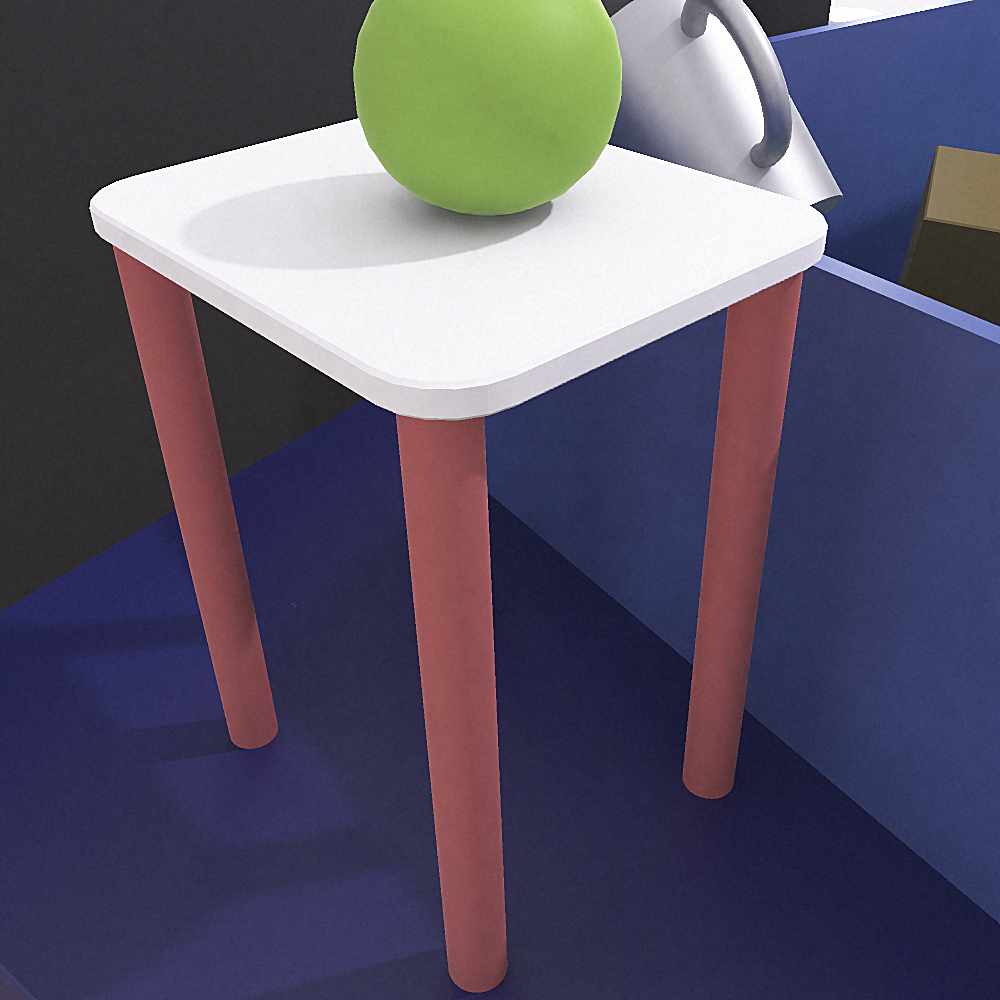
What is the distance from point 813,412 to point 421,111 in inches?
5.82

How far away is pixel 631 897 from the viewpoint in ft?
1.097

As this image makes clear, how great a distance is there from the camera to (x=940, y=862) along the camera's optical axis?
0.336 meters

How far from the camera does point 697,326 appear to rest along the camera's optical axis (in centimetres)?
34.8

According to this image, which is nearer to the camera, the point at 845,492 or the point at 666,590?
the point at 845,492

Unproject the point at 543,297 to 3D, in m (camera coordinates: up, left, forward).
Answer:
(0.041, -0.009, 0.225)

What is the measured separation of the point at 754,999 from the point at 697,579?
0.141 meters

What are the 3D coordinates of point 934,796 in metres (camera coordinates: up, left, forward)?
(-0.088, -0.129, 0.329)

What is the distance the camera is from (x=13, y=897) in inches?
13.41

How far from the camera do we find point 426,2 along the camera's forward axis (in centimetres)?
22.8

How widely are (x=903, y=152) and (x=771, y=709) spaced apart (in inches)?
14.22

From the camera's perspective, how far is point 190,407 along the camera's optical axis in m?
0.311

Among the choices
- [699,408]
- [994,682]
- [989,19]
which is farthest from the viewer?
[989,19]

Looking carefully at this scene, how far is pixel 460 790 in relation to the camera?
0.860ft

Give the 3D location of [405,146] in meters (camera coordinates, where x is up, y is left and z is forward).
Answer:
(0.076, 0.020, 0.239)

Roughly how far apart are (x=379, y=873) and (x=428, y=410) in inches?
7.78

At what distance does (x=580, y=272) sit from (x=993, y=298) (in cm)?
25.8

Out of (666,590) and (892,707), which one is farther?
(666,590)

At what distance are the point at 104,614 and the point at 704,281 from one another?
31.5 centimetres

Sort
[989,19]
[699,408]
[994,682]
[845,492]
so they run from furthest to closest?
1. [989,19]
2. [699,408]
3. [845,492]
4. [994,682]

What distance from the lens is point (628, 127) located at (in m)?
0.434

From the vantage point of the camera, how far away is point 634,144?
43.5 centimetres
